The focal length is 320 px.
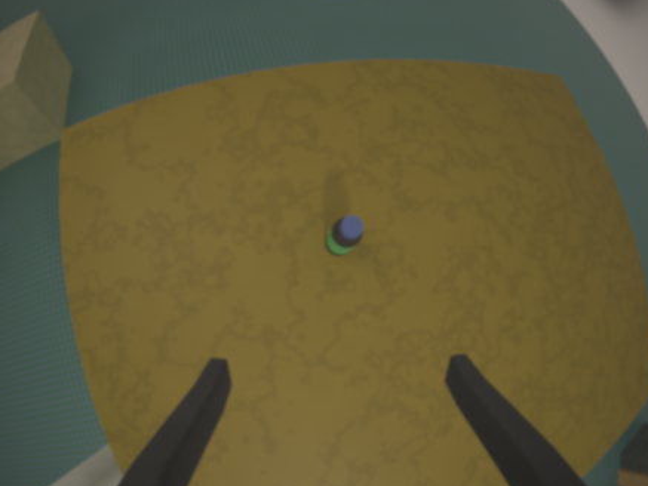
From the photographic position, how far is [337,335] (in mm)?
475

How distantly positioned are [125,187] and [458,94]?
0.717 m

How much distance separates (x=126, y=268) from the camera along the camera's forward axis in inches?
17.45

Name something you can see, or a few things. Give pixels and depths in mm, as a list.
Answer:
- bottle (344, 236): 433 mm

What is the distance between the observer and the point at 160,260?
1.500 ft

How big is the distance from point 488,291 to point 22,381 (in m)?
1.715

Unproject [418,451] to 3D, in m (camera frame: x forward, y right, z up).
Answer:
(0.446, 0.158, -0.345)

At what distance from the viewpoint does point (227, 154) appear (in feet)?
1.704

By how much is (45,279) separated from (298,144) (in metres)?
1.266

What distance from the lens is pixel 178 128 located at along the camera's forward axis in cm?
51.7

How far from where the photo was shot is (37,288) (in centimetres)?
99.6

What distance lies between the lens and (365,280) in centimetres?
50.5

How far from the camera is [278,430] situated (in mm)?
422

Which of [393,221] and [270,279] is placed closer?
[270,279]

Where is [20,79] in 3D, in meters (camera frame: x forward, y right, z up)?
(0.768, -1.202, 0.680)

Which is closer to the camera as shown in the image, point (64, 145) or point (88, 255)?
point (88, 255)

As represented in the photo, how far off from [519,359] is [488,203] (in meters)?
0.315
